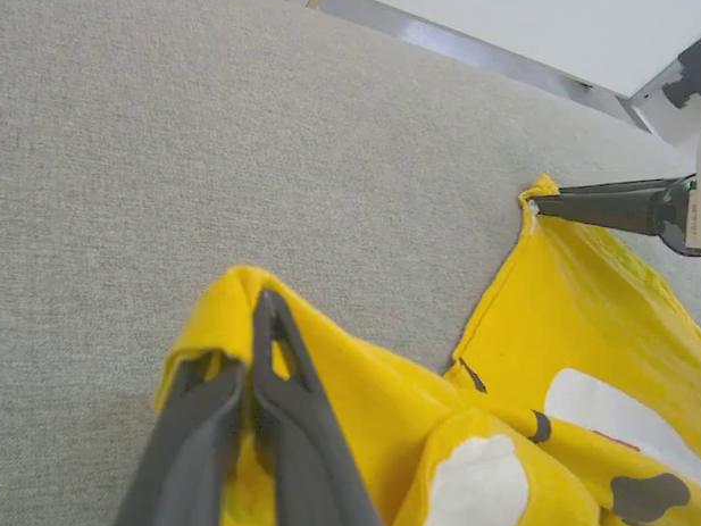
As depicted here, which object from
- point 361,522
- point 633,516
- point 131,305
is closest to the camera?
point 361,522

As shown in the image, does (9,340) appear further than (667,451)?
No

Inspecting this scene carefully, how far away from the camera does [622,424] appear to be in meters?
0.308

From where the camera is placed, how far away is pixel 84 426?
0.519ft

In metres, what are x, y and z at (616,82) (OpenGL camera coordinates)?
(0.709, 0.493, -1.690)

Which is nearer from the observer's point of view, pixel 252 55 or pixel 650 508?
pixel 650 508

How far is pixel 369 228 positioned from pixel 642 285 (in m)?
0.219

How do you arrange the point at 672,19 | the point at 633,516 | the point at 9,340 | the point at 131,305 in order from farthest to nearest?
the point at 672,19, the point at 633,516, the point at 131,305, the point at 9,340

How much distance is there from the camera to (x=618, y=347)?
0.350 m

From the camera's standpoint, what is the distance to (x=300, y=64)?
339mm

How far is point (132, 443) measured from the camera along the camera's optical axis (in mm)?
165

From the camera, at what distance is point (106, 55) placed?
246 millimetres

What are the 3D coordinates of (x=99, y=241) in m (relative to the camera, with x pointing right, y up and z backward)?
(-0.092, 0.008, -0.191)

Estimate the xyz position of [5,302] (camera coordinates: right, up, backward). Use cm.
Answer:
(-11.1, -1.3, -16.1)

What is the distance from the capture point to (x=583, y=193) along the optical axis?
37.8 centimetres

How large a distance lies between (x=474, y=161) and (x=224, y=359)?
32.5 cm

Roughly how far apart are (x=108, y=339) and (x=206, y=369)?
0.107m

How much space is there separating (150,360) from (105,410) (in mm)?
24

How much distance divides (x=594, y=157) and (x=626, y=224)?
17.9 centimetres

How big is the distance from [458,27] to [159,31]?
3.884 feet

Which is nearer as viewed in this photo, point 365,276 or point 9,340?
point 9,340

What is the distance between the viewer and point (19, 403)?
150 mm

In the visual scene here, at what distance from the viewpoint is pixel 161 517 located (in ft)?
0.189
